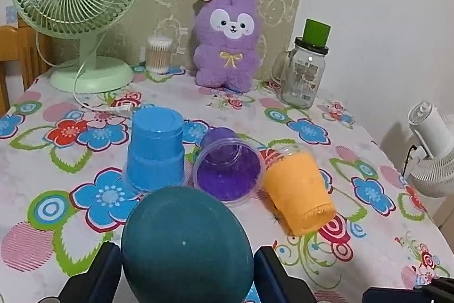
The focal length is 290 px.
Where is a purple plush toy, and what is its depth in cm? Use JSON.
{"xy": [227, 26], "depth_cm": 52.0}
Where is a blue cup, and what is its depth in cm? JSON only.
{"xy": [154, 152], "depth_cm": 28.7}
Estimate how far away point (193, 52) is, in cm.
63.3
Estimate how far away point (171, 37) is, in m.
0.609
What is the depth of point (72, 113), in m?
0.439
